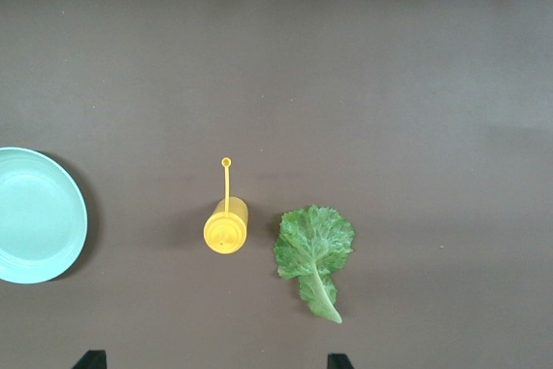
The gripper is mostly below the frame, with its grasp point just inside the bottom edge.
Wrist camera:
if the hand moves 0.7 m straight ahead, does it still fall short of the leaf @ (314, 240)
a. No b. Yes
a.
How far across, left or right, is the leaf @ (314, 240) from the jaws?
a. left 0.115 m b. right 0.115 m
b.
